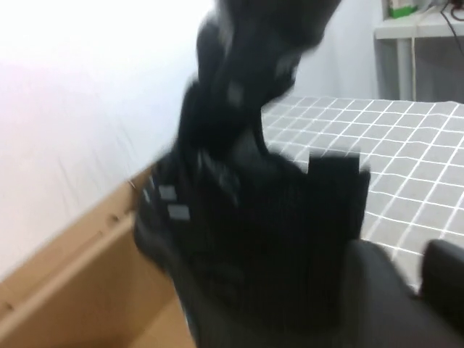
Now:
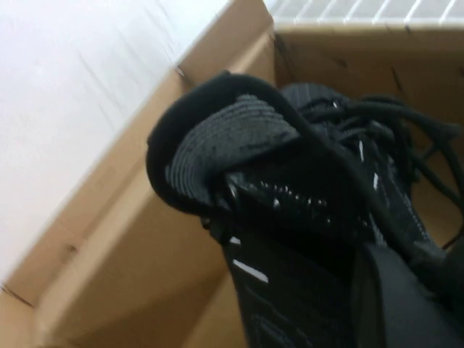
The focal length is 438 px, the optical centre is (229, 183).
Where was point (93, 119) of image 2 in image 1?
[55, 206]
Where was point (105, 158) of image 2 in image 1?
[56, 238]
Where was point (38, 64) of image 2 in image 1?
[27, 159]
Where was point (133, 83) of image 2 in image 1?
[94, 186]
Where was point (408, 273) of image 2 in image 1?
on the gripper
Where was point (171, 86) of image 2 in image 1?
[122, 193]
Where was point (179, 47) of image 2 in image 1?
[135, 167]
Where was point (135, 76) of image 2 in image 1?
[96, 181]
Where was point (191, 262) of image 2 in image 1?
[110, 320]
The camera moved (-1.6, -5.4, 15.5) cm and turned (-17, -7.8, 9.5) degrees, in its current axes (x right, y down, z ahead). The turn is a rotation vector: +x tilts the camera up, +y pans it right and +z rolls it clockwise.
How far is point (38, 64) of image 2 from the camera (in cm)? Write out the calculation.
Same point in image 1: (27, 159)
Lens distortion: small
With the camera's turn undone = (27, 159) rotated by (17, 7.8, -9.5) degrees = (76, 58)
Parallax in x = 76 - 38 = 38 px
Pixels from centre = 76 - 229 = -153 px
Depth = (focal length × move right - pixels from centre × move ahead) / parallax = (438 × (-1.6) - (-153) × 15.5) / 38 = (-700.8 - (-2371.5)) / 38 = 1670.7 / 38 = 44.0 cm
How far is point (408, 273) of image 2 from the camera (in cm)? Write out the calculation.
Same point in image 1: it moves with the camera, so can't triangulate
Estimated depth ≈ 7.6 cm
